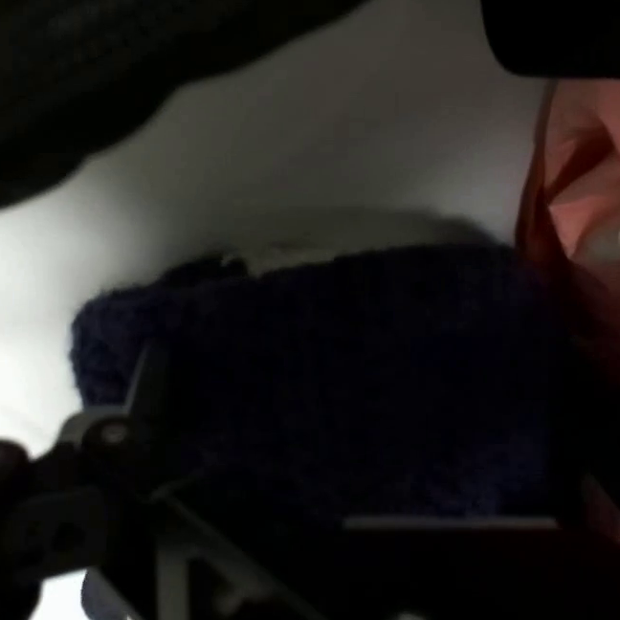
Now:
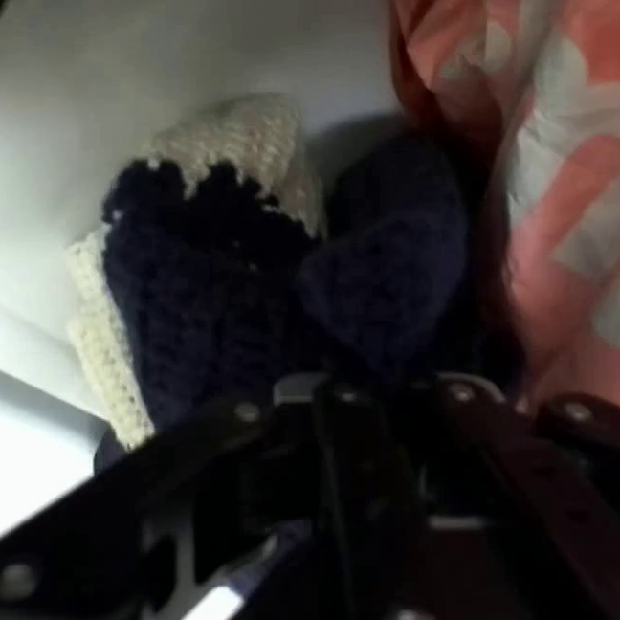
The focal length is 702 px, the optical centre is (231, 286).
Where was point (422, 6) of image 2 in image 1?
[580, 161]
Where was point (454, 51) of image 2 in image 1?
[617, 222]
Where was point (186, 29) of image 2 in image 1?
[294, 145]
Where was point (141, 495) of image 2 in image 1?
on the gripper
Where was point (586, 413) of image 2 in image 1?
on the gripper
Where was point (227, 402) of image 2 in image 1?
on the gripper
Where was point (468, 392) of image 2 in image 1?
on the gripper
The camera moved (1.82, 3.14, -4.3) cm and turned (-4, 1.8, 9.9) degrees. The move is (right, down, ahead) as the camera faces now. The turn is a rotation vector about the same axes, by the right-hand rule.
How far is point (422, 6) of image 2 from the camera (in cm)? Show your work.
Same point in image 1: (580, 161)
Lens distortion: small
With the camera's turn undone = (580, 161) rotated by (4, -1.8, -9.9) degrees = (528, 55)
Shift in x = 528 − 422 = 106 px
Pixels from centre = 528 − 231 = 297 px
Depth = (focal length × move right − pixels from centre × move ahead) / shift = (702 × 1.82 − 297 × (-4.3)) / 106 = (1277.64 − (-1277.1)) / 106 = 2554.74 / 106 = 24.1 cm
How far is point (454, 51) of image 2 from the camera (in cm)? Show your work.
Same point in image 1: (617, 222)
Lens distortion: small
With the camera's turn undone = (617, 222) rotated by (4, -1.8, -9.9) degrees = (573, 110)
Shift in x = 573 − 454 = 119 px
Pixels from centre = 573 − 231 = 342 px
Depth = (focal length × move right − pixels from centre × move ahead) / shift = (702 × 1.82 − 342 × (-4.3)) / 119 = (1277.64 − (-1470.6)) / 119 = 2748.24 / 119 = 23.1 cm
